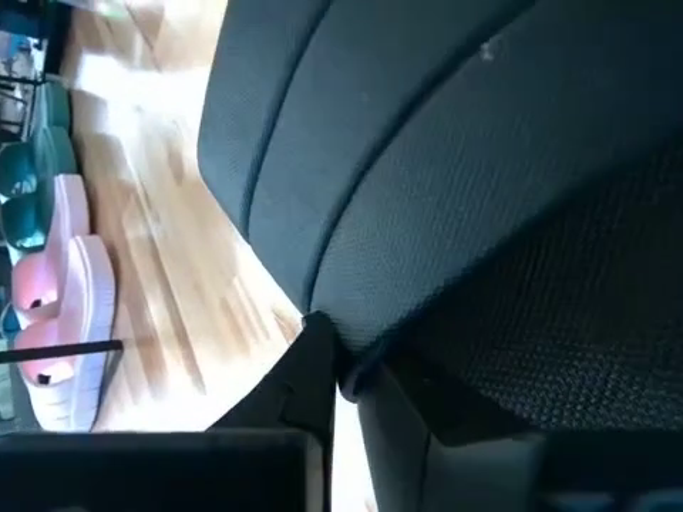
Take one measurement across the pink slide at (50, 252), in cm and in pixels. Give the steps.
Physical span: about 17.2 cm
Edge pixels: (21, 326), (80, 177)
Apparent span = sqrt((80 - 21)^2 + (326 - 177)^2) = 160 px
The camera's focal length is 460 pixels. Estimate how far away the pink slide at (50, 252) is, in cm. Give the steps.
Distance from the camera = focal length * physical span / apparent span = 460 * 17.2 / 160 = 49.5 cm
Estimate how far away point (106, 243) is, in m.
0.447
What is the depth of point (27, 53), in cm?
62.8
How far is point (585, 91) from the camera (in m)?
0.067
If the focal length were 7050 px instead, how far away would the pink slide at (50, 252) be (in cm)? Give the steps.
Distance from the camera = focal length * physical span / apparent span = 7050 * 17.2 / 160 = 757.9 cm
